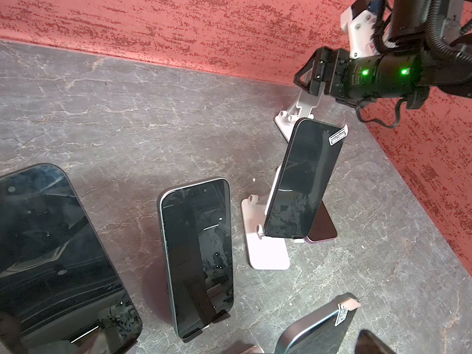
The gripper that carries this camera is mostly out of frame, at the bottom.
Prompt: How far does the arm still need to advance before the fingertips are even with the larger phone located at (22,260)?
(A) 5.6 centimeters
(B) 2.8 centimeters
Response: (A)

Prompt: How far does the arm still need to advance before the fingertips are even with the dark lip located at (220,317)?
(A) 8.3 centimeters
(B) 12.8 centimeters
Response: (B)

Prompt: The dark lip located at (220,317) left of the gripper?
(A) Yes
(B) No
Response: (A)

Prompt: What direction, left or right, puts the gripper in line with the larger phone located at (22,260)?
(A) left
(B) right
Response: (A)

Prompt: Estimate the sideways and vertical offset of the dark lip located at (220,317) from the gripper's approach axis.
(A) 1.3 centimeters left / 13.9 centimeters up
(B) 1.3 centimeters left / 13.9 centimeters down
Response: (B)

